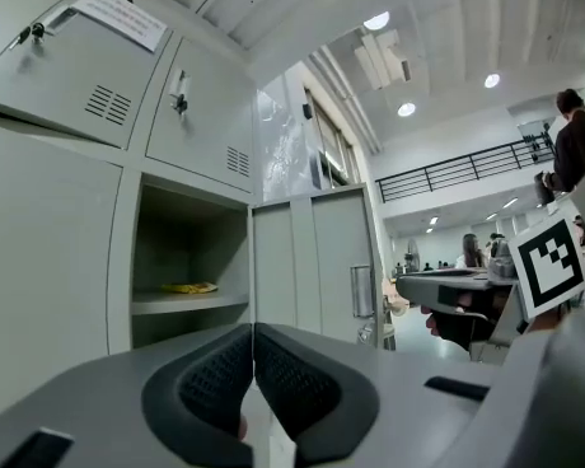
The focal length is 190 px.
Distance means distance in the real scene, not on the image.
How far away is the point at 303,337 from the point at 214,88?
1.851 feet

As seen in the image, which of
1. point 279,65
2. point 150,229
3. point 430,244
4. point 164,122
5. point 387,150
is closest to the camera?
point 164,122

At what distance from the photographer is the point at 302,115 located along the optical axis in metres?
2.19

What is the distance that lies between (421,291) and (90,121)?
1.579 feet

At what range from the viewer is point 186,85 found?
1.059 feet

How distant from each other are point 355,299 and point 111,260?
1.304ft

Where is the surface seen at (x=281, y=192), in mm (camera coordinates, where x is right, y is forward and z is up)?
(-37, 689, 150)

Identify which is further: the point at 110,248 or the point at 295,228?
the point at 295,228

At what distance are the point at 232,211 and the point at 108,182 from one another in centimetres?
32.9

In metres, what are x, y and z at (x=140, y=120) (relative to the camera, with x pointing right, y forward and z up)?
(-0.251, 0.235, 0.200)

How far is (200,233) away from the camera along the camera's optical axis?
0.61 m

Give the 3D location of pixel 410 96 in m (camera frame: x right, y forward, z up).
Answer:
(3.780, 4.888, 4.100)

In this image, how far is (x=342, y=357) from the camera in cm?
6.8

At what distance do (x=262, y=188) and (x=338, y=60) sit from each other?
214.50 inches

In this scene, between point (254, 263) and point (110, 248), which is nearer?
point (110, 248)

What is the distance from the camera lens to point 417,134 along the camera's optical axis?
6018 mm

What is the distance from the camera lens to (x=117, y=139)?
20.1cm

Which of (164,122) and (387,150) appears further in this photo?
(387,150)

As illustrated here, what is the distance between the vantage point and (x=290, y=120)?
2.934ft

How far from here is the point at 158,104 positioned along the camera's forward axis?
0.27 m

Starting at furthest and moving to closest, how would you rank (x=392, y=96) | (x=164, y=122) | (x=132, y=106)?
(x=392, y=96) > (x=164, y=122) > (x=132, y=106)

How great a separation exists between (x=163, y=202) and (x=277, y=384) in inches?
16.60

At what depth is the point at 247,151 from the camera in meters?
0.46
